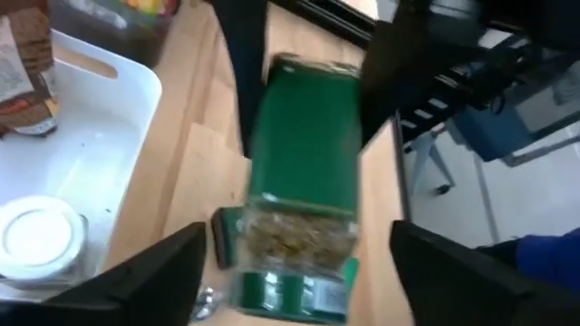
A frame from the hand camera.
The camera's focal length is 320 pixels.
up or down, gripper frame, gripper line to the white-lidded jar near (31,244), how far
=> down 3.3cm
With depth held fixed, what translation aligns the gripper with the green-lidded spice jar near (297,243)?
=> left 0.1cm / down 0.2cm
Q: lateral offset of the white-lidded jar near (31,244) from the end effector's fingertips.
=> left 13.5cm
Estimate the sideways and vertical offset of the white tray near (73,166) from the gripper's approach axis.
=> left 19.1cm / down 3.2cm
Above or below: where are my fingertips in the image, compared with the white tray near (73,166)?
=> below
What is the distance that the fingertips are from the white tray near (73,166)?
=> 26.3cm
